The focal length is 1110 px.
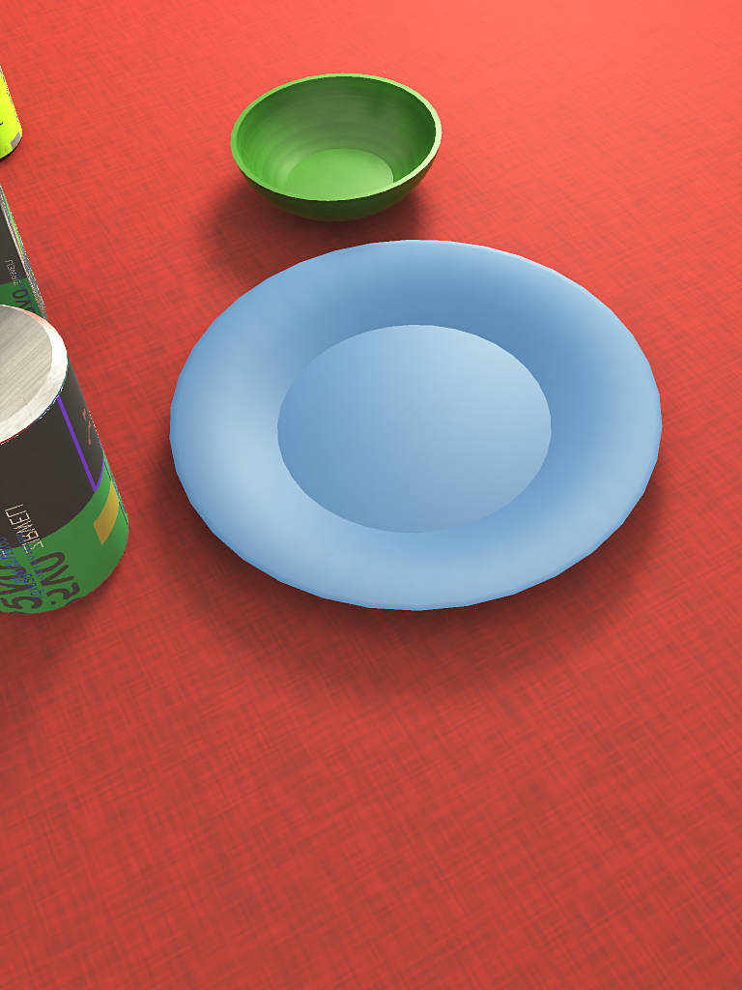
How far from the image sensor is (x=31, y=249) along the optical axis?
597 millimetres

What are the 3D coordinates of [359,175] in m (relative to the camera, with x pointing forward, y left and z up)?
(0.617, 0.006, 0.178)

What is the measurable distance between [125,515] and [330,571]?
0.094m

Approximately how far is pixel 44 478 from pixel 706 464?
281mm

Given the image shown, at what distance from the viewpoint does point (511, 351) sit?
53.0 cm

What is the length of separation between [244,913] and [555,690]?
5.53 inches

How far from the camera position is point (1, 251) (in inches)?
18.56

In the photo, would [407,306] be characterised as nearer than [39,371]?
No

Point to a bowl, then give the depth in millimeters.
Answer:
(336, 145), 633 millimeters

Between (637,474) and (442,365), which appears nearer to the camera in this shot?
(637,474)

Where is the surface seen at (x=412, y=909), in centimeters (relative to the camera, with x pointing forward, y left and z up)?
(37.9, -1.4, -14.2)

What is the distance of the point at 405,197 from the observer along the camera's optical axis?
0.610 meters

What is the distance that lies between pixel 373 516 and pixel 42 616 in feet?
0.470

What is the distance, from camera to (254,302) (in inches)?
21.26

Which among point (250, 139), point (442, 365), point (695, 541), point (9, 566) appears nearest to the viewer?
point (9, 566)

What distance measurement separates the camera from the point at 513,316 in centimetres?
53.6

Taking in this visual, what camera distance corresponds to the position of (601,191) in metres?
0.606

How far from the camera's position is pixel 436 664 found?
1.428 ft
